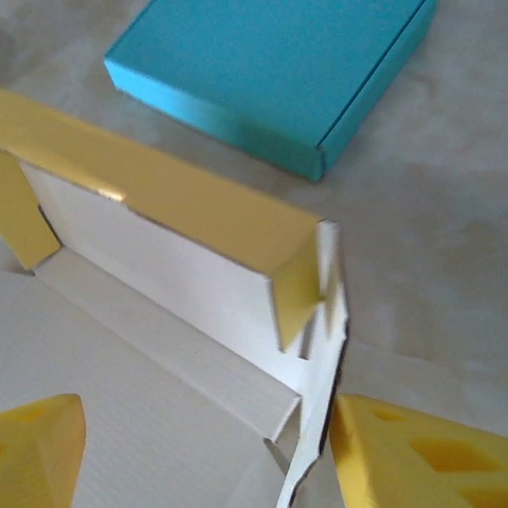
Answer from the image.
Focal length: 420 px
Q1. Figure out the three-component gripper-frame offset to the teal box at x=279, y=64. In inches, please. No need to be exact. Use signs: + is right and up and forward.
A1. [2, 3, 9]

